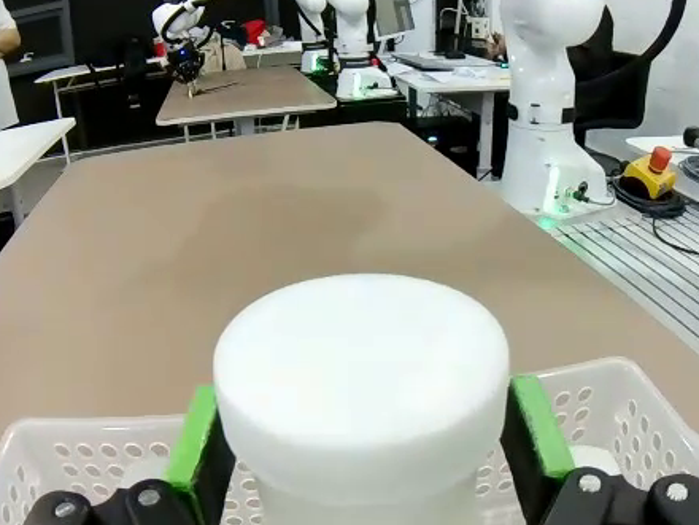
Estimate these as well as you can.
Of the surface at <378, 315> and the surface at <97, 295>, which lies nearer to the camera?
The surface at <378, 315>
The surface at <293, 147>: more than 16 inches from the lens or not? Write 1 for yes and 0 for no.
1
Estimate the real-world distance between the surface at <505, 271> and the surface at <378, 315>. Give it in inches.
Approximately 15.6 inches
